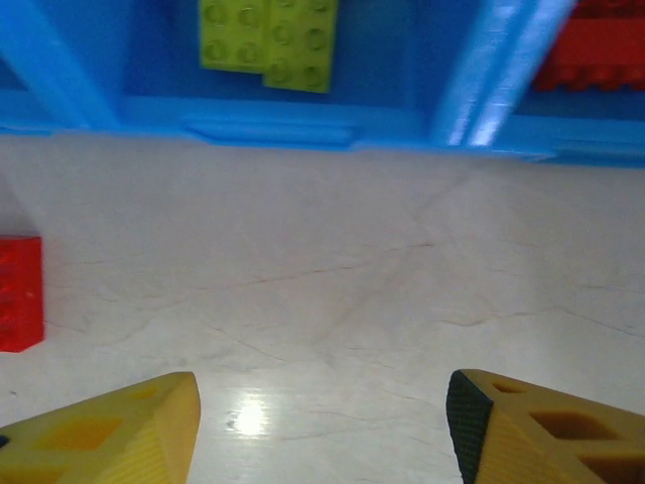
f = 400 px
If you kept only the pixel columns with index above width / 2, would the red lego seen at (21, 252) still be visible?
no
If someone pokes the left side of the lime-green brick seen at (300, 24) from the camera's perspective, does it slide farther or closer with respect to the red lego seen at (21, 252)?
farther
